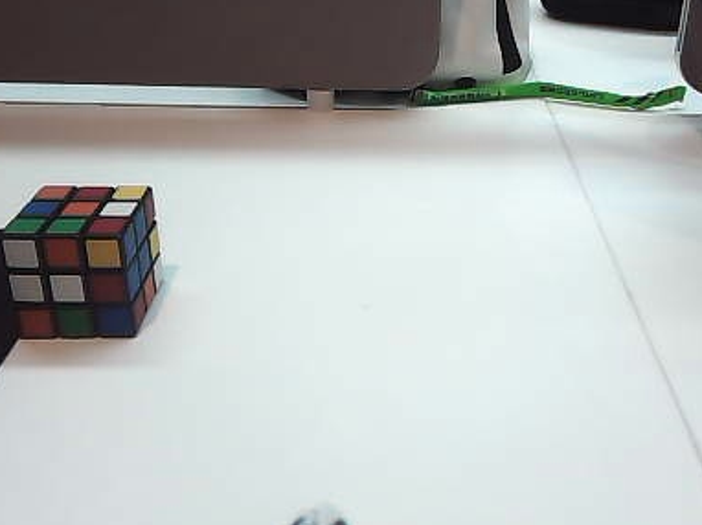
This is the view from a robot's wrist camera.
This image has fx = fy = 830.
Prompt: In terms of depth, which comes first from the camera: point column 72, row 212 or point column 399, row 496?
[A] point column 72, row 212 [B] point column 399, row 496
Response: [B]

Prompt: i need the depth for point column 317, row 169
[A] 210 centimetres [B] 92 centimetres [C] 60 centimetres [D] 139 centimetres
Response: [C]

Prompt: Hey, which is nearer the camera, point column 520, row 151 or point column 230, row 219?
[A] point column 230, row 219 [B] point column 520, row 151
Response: [A]

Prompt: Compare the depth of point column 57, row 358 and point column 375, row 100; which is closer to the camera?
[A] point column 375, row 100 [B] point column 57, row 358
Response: [B]

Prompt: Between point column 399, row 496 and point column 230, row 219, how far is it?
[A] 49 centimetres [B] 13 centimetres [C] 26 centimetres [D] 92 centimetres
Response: [C]

